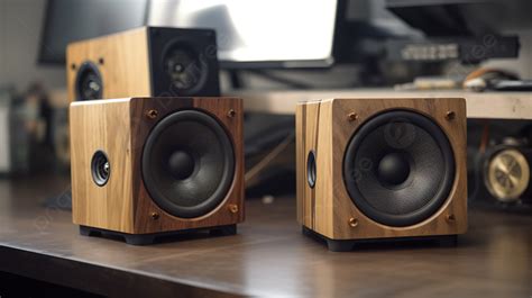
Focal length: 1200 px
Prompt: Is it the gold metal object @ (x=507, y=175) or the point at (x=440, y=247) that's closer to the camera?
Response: The nearer one is the point at (x=440, y=247).

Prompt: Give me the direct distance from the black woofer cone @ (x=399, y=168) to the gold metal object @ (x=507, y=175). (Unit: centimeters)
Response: Looks like 27.7 centimeters.

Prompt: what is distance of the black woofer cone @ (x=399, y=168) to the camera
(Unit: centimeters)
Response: 110.4 centimeters.

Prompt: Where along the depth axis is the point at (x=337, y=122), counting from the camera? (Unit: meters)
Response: Its depth is about 1.079 meters.

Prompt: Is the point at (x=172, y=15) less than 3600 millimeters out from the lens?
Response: yes

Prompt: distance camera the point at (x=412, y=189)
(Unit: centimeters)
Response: The camera is 110.5 centimeters from the point at (x=412, y=189).

